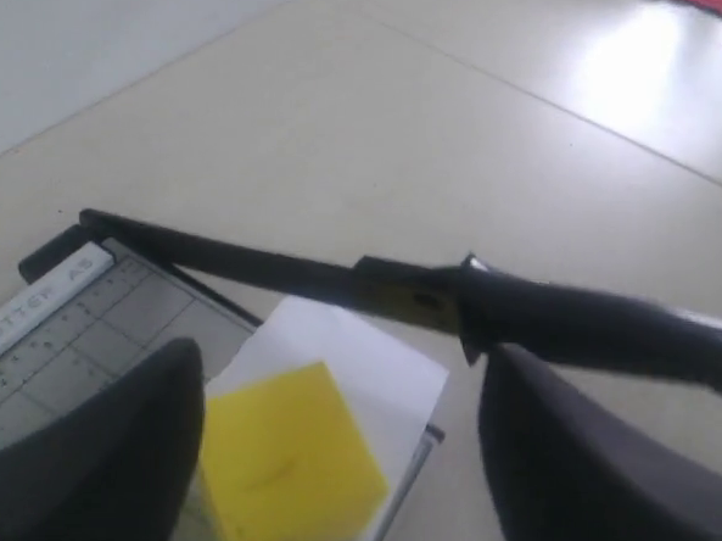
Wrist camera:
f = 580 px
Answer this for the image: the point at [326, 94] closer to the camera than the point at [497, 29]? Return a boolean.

true

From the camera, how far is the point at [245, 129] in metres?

0.475 m

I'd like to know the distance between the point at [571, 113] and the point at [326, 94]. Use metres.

0.237 m

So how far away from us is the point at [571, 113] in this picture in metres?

0.566 m

